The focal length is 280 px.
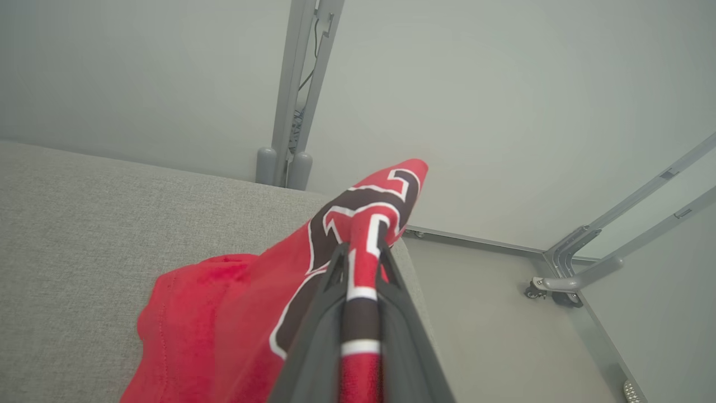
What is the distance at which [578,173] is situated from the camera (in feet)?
1.99

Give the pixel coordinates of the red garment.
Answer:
[224,318]

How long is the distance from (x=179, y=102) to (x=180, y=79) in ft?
0.14

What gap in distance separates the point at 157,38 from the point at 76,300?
40.8 centimetres

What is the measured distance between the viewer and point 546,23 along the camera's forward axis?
419 millimetres

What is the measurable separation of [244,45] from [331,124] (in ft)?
0.63

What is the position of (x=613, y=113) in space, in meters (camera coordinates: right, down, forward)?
(0.483, -0.210, 0.503)

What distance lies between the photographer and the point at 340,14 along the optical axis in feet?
1.34

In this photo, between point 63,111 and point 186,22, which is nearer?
point 186,22

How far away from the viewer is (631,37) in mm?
412

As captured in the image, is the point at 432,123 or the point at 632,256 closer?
the point at 432,123

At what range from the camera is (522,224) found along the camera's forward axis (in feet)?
2.40

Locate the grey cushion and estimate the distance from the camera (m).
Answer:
[84,224], 0.229 m

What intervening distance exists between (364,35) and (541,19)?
0.911 feet

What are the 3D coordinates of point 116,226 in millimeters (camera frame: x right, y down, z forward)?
(-212, 2, 237)

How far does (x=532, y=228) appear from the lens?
29.12 inches

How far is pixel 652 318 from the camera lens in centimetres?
65.5

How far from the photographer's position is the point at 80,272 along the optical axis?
0.20 metres

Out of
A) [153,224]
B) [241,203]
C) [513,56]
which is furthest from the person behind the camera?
[513,56]
